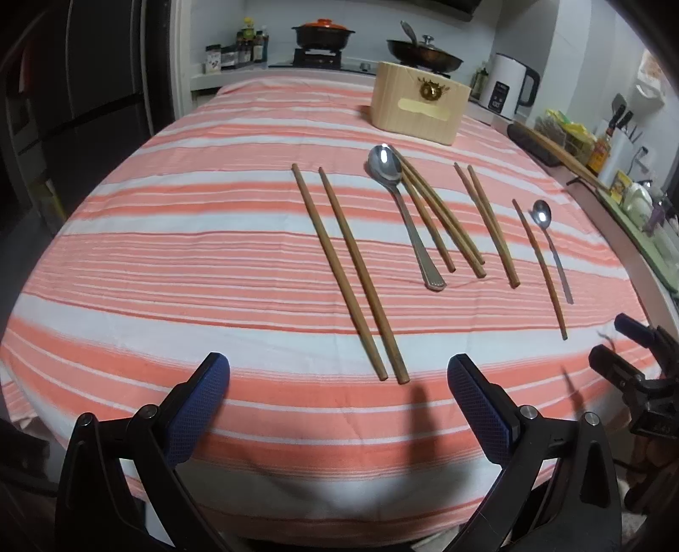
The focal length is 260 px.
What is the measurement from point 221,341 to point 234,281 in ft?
0.144

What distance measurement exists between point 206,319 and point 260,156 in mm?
224

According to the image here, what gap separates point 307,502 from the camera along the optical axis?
3.38 inches

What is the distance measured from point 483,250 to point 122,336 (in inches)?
11.65

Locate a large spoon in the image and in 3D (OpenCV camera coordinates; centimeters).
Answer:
(399,204), at (6.0, -7.4, 24.1)

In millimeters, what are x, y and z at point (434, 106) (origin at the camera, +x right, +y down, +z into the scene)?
(168, -300, 355)

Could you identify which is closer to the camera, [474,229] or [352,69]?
[474,229]

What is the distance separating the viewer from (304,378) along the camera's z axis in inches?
5.04

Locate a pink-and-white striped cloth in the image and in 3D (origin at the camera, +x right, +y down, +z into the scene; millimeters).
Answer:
[170,255], at (-127, -20, 170)

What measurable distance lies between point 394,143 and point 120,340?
0.415m

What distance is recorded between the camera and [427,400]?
125 millimetres

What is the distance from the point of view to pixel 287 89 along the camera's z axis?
1.872 ft

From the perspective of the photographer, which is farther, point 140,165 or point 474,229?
point 140,165

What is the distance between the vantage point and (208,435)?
0.099m

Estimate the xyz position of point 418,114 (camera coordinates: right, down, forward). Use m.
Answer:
(0.141, -0.288, 0.371)

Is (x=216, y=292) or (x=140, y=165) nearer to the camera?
(x=216, y=292)

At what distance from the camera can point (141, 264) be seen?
0.161 meters

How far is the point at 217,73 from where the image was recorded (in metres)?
0.588

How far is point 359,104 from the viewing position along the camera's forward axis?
50.2 cm
